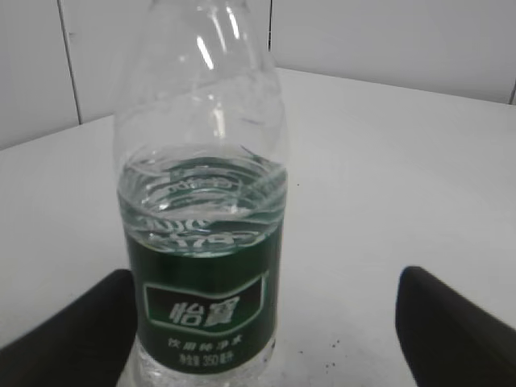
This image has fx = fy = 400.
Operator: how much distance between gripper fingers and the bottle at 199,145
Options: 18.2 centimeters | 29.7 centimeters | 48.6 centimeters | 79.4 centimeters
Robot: 29.7 centimeters
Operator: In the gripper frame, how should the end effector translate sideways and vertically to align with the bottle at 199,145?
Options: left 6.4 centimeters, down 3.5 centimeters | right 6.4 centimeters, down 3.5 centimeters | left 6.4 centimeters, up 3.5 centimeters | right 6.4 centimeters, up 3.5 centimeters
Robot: left 6.4 centimeters, down 3.5 centimeters
